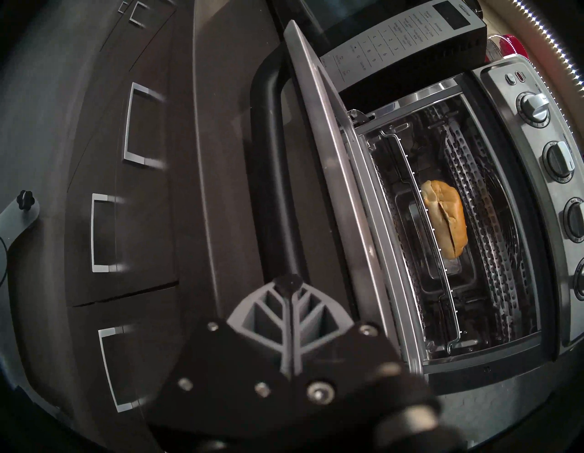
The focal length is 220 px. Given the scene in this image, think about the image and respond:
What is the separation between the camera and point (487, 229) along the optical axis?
30.6cm

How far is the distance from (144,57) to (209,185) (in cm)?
28.0

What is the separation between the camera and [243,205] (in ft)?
0.546

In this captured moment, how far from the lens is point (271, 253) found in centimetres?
15.1

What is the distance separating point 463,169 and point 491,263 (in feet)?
0.531

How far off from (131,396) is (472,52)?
2.069 ft

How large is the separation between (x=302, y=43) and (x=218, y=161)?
0.371ft

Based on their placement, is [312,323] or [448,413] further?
[448,413]

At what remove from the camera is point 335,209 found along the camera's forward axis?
131 millimetres

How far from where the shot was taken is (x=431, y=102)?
0.270m

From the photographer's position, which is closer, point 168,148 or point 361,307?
point 361,307

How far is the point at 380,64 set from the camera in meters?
0.280

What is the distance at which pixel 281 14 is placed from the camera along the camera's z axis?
0.395 metres

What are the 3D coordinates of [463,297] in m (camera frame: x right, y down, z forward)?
(0.390, 0.169, 0.440)

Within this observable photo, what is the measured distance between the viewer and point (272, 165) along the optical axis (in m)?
0.160

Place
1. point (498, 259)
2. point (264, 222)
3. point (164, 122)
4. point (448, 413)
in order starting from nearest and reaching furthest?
point (264, 222) < point (164, 122) < point (498, 259) < point (448, 413)

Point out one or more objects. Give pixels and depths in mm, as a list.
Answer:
- bagel [446,218]: 259 mm

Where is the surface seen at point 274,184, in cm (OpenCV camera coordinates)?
(-1.0, -2.6, 15.7)
